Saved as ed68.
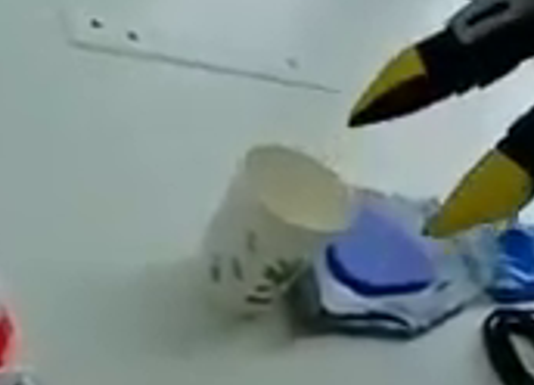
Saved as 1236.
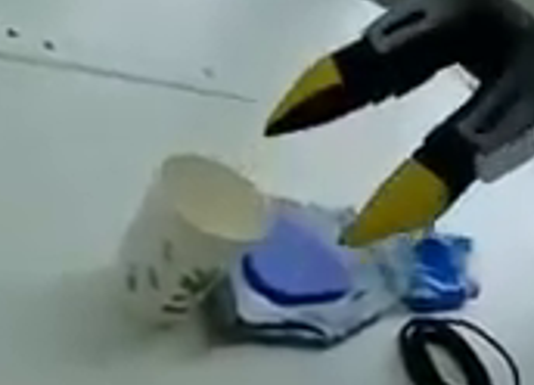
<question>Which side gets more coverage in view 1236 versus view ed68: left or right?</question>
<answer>right</answer>
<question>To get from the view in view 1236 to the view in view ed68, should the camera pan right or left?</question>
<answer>left</answer>
